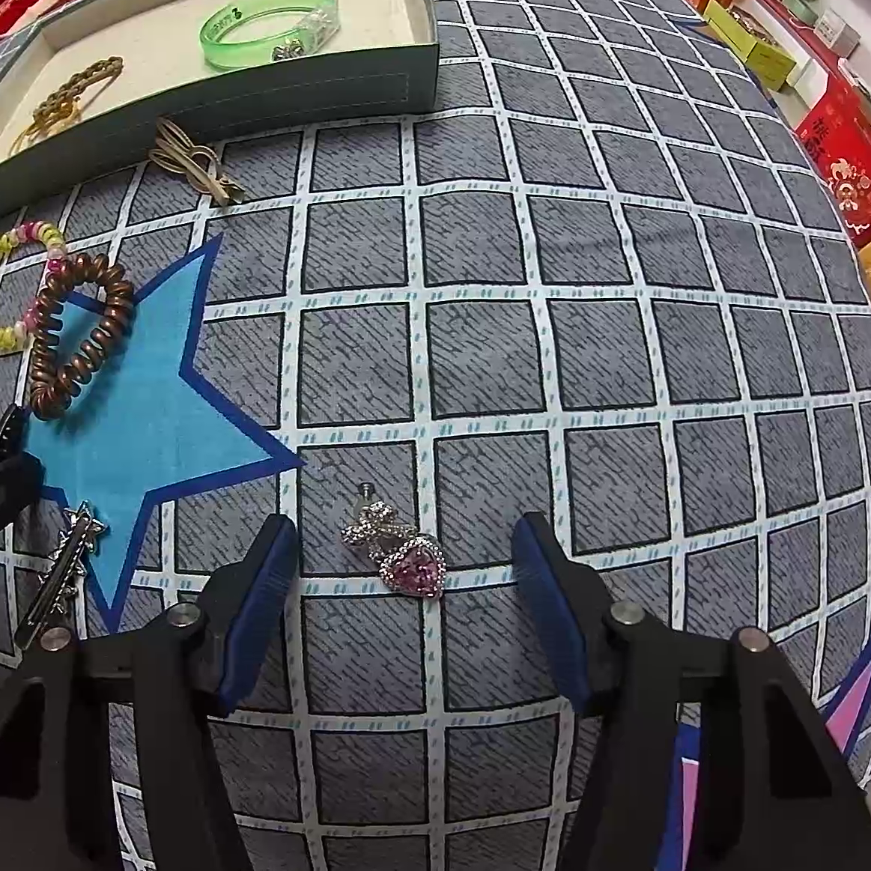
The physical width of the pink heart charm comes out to seventeen millimetres.
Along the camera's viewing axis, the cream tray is one hundred twenty-nine millimetres out.
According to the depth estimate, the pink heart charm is one hundred twenty millimetres from the camera.
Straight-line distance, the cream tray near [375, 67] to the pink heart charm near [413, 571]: one hundred sixty-five millimetres.
